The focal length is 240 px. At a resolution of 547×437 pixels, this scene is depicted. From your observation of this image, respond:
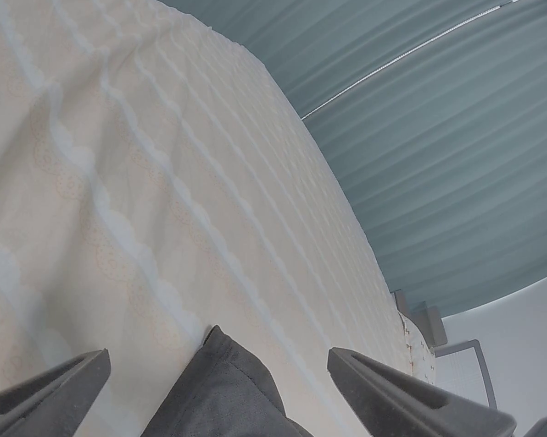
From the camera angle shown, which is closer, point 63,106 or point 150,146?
point 63,106

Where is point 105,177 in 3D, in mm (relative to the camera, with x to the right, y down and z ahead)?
(-113, -31, 136)

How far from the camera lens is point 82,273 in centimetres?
9.9

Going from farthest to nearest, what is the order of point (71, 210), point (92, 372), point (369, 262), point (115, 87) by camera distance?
point (369, 262) → point (115, 87) → point (71, 210) → point (92, 372)

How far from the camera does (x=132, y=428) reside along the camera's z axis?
0.272ft

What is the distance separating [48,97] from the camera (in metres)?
0.110

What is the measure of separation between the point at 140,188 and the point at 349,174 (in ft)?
4.614

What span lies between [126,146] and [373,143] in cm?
140.5

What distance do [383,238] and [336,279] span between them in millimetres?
1219

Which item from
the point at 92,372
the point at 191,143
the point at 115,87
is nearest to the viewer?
the point at 92,372

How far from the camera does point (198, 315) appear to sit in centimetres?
15.7

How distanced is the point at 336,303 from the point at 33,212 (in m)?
0.443

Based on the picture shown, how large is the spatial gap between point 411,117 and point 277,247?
52.45 inches

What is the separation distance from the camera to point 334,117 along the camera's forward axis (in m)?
1.328

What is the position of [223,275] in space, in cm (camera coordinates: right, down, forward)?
(-4.3, 4.9, 20.0)

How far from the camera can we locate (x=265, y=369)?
0.180m

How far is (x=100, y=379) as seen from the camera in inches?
2.61

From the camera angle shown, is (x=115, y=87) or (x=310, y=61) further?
(x=310, y=61)

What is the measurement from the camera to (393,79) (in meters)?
1.172

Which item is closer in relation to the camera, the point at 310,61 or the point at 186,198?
the point at 186,198

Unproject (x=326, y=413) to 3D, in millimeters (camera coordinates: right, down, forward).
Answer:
(80, 244, 250)

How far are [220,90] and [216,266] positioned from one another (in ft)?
1.139

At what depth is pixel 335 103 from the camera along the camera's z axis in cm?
129.5
